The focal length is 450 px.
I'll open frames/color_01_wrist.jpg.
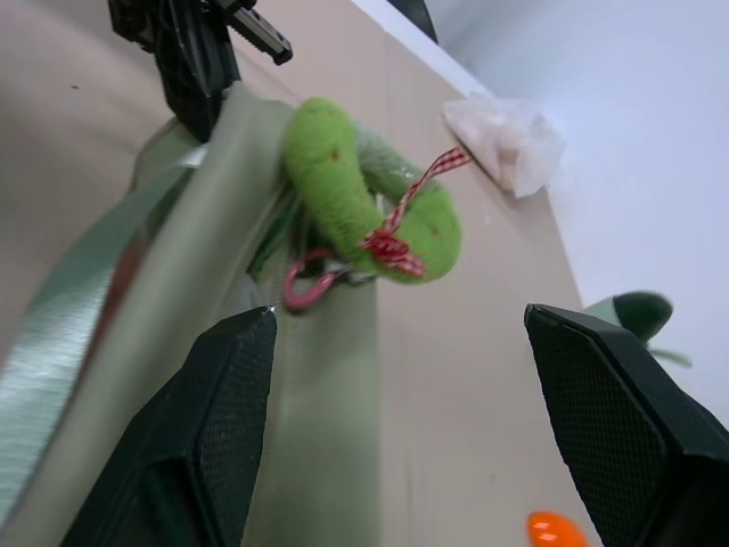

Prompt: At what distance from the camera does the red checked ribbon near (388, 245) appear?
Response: About 14.8 centimeters

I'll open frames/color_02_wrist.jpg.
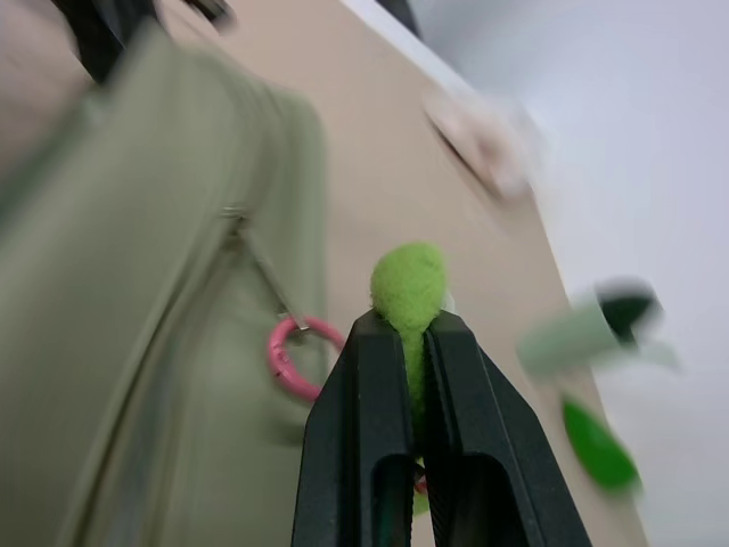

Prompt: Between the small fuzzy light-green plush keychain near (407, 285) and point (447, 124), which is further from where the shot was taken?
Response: Point (447, 124)

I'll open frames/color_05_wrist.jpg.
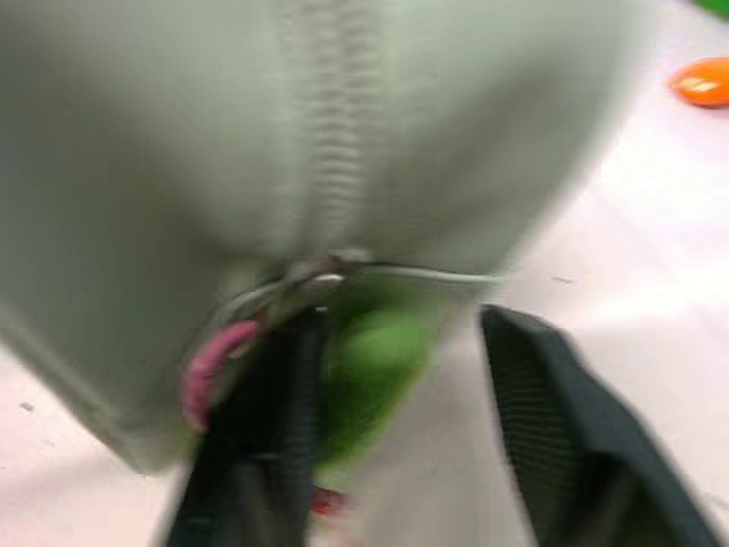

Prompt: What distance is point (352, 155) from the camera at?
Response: About 7.0 centimeters

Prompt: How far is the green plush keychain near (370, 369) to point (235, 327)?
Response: About 2.7 centimeters

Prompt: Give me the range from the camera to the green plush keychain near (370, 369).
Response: About 8.4 centimeters

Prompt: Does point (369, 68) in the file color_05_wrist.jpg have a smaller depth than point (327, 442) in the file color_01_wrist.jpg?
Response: Yep

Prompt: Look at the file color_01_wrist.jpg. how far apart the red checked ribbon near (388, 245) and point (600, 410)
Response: About 8.7 centimeters

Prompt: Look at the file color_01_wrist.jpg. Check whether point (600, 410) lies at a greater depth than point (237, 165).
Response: Nope

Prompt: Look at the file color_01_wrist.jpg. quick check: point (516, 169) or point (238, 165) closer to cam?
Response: Point (238, 165)

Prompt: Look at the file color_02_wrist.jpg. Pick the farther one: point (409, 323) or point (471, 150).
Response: Point (471, 150)

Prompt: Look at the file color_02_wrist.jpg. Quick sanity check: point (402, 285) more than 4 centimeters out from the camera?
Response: Yep

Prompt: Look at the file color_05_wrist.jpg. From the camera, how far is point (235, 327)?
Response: About 8.4 centimeters

